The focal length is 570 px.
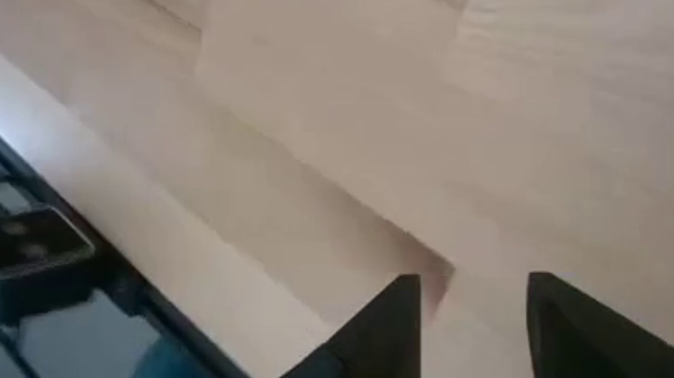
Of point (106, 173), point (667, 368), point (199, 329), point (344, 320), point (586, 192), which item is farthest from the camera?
point (106, 173)

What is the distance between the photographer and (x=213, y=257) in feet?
0.788

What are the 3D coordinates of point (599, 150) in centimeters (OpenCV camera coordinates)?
(6.7, -1.0, 13.8)

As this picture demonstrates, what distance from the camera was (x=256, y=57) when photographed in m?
0.212

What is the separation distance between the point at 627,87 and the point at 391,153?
0.239ft

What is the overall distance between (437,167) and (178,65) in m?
0.125

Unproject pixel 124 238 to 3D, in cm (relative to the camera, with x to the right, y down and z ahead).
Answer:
(-9.7, 2.3, 28.0)

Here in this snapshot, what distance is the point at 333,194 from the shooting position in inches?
7.72

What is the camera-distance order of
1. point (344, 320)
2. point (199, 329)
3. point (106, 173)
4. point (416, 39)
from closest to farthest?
1. point (416, 39)
2. point (344, 320)
3. point (199, 329)
4. point (106, 173)

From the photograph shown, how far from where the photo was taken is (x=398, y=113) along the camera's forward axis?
0.176m

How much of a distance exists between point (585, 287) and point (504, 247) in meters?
0.025

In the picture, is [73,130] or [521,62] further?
[73,130]

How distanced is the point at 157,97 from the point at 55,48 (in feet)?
0.275

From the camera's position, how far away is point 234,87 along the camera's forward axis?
0.725 ft

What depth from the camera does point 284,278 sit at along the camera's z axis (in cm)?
21.6

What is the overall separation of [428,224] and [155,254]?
143 mm

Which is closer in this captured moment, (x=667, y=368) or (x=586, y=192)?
(x=667, y=368)

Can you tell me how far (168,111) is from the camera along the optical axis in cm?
24.8

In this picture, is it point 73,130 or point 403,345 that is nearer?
point 403,345

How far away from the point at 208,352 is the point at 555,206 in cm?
16.7

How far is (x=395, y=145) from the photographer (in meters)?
0.178

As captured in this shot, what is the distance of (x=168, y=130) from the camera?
9.82 inches

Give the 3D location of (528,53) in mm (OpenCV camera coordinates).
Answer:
(51, -36, 147)
